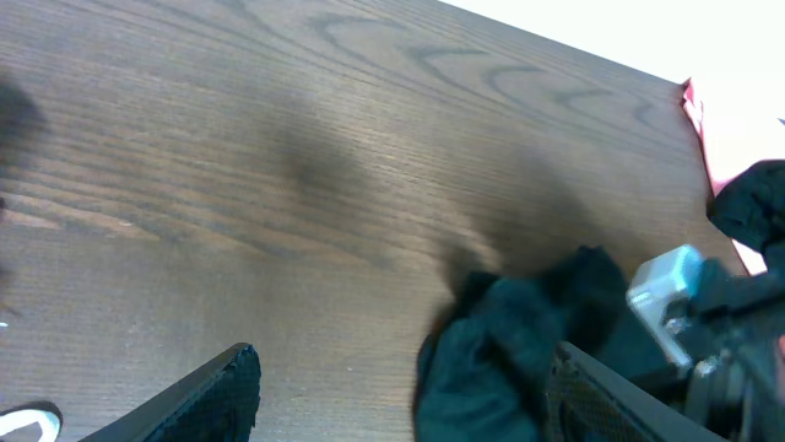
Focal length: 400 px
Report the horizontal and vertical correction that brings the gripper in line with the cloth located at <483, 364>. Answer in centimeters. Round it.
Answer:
8 cm to the right and 18 cm down in the end effector's frame.
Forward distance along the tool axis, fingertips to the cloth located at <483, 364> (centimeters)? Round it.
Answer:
Estimated 18 cm.
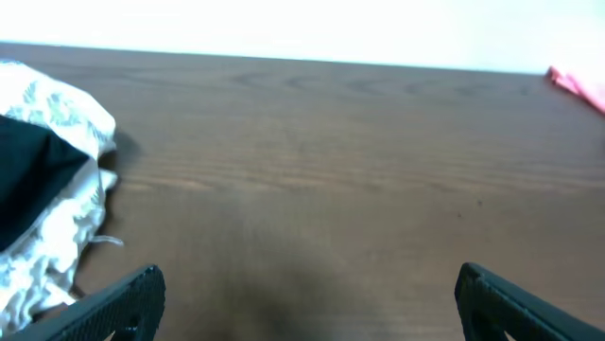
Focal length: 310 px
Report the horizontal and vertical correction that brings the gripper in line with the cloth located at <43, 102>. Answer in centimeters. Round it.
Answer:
21 cm to the left and 2 cm up in the end effector's frame.
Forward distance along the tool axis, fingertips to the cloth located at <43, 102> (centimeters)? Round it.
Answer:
Estimated 17 cm.
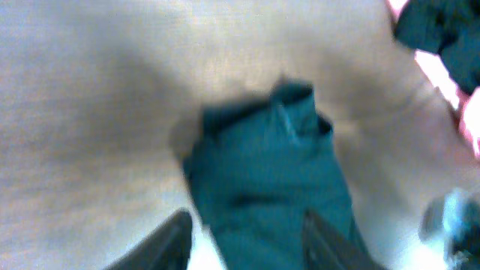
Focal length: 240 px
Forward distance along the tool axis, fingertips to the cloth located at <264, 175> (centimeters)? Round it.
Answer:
Estimated 10 cm.
